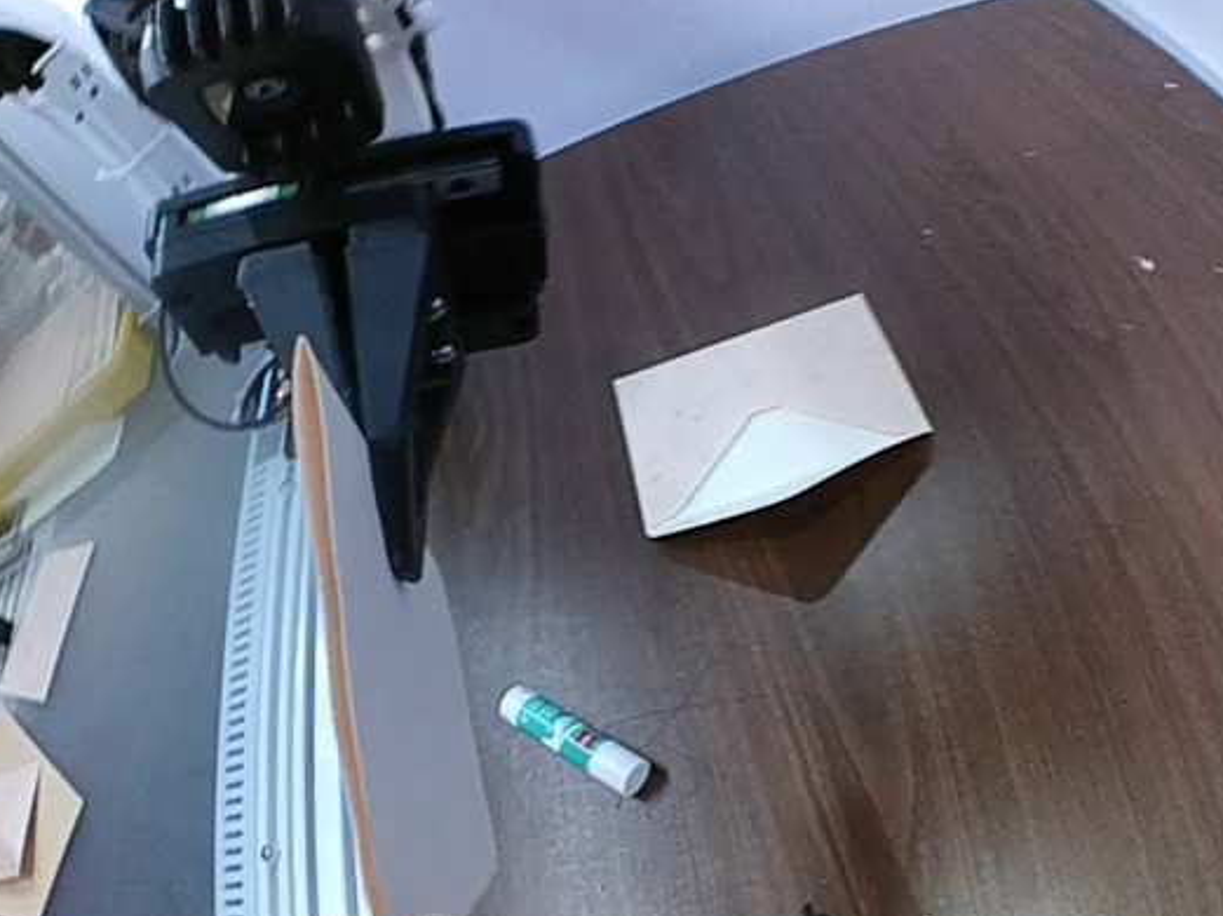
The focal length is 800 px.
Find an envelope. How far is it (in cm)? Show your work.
Pixel: (745, 421)
Edge pixels: (633, 463), (899, 370)
Size in pixels = √((899 - 633)² + (463 - 370)²) = 282 px
Real size ≈ 16.1 cm
Depth = focal length · real size / size in pixels = 800 · 16.1 / 282 = 45.7 cm
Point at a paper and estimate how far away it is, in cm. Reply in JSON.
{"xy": [45, 618], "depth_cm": 65.2}
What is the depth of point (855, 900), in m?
0.303
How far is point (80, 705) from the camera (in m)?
0.566
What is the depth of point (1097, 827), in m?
0.275
